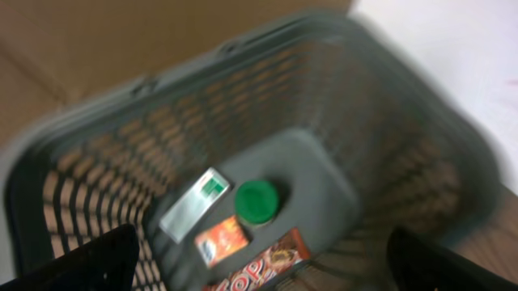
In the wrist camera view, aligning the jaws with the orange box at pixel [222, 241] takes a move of 0.065 m to the left and 0.263 m down.
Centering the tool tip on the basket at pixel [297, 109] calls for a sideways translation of 0.066 m to the right.
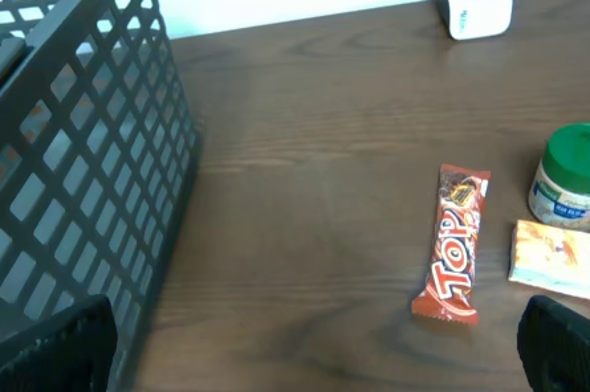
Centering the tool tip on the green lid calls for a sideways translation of 0.232 m to the right.
